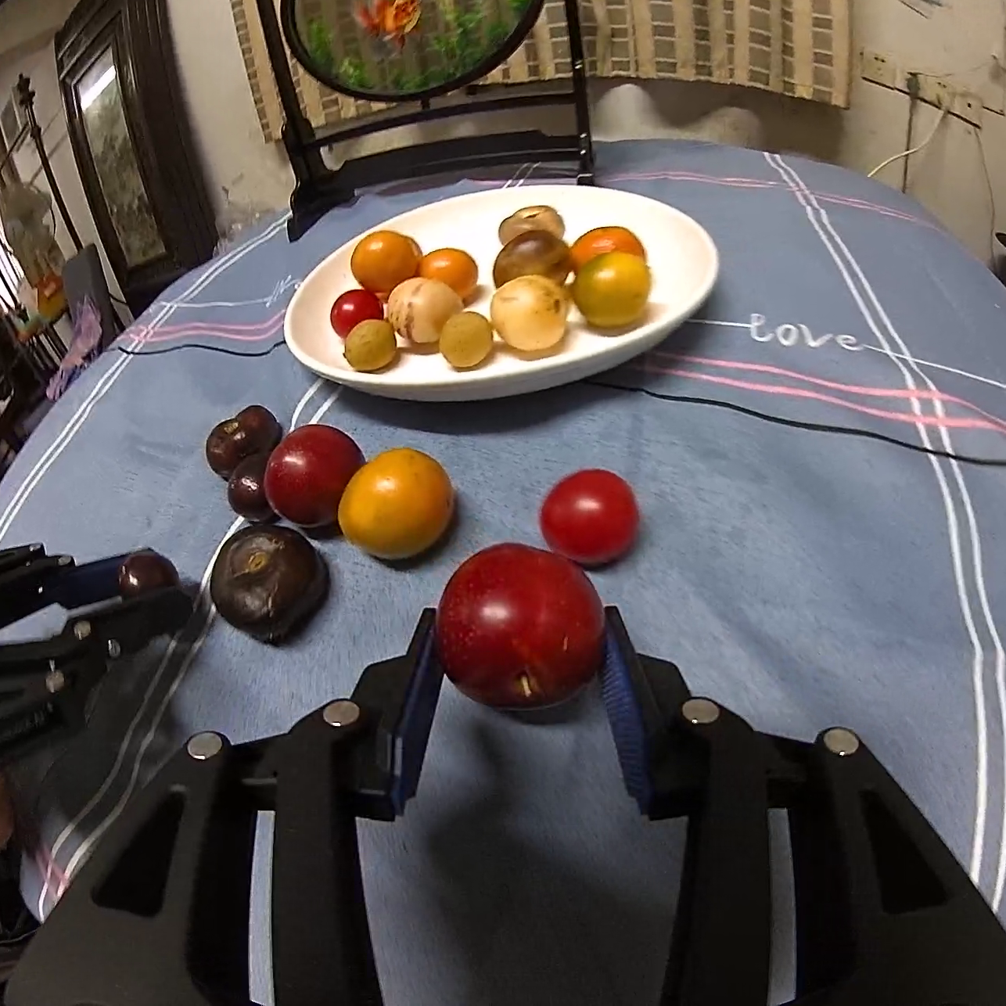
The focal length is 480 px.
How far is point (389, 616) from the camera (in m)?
0.156
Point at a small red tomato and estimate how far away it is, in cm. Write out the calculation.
Pixel: (588, 520)
Opposite edges: (546, 540), (634, 496)
Span in the image = sqrt((634 - 546)^2 + (540 - 496)^2) = 98 px
Actual span: about 3.1 cm
Depth = focal length * actual span / span in the image = 480 * 3.1 / 98 = 15.2 cm
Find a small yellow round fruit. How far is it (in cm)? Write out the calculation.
Pixel: (397, 502)
Opposite edges: (364, 551), (431, 458)
Span in the image = sqrt((431 - 364)^2 + (551 - 458)^2) = 115 px
Actual span: about 3.9 cm
Depth = focal length * actual span / span in the image = 480 * 3.9 / 115 = 16.3 cm
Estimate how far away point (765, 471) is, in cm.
16.9
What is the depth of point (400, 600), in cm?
16.0
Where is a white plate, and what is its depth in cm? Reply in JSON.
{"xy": [679, 248], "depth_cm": 25.1}
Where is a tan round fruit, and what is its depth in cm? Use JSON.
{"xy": [466, 340], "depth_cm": 21.4}
